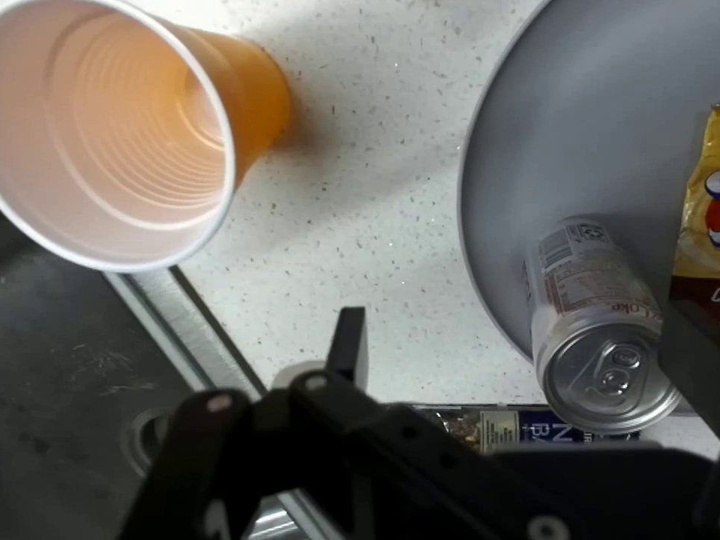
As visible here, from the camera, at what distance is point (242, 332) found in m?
0.354

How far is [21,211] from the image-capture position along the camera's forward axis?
20.5cm

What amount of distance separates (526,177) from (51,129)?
0.697 feet

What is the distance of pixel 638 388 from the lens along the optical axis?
20.5 centimetres

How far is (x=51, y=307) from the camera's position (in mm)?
534

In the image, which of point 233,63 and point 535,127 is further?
point 535,127

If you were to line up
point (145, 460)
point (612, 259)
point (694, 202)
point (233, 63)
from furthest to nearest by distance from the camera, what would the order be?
point (145, 460)
point (694, 202)
point (612, 259)
point (233, 63)

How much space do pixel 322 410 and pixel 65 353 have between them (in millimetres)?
530

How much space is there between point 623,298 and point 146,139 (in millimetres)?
220

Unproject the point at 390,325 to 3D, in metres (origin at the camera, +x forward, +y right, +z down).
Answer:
(0.334, 0.019, 0.034)

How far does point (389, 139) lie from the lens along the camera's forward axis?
0.943 ft

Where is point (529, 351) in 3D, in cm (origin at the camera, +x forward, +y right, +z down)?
(30.8, 9.8, 4.7)

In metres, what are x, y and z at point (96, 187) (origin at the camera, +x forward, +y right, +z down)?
(0.230, -0.105, -0.033)

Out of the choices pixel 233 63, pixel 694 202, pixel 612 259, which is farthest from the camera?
pixel 694 202

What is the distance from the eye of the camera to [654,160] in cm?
26.4

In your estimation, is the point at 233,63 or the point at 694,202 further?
the point at 694,202

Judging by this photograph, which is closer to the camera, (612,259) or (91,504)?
(612,259)

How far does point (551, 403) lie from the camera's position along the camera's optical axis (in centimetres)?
21.4

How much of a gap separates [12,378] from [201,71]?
0.531m

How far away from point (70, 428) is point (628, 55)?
611 millimetres

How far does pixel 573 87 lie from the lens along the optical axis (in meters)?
0.258

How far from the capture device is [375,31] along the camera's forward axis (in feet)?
0.874

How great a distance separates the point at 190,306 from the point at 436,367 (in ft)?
0.517
